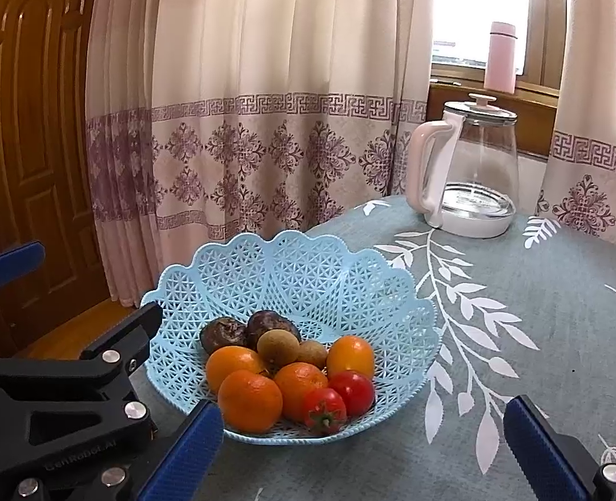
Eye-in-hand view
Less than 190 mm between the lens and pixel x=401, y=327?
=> no
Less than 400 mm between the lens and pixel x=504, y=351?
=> yes
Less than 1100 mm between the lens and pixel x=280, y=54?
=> yes
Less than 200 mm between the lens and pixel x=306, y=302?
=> no
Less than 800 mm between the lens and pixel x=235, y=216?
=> no
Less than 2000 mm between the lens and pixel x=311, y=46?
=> yes
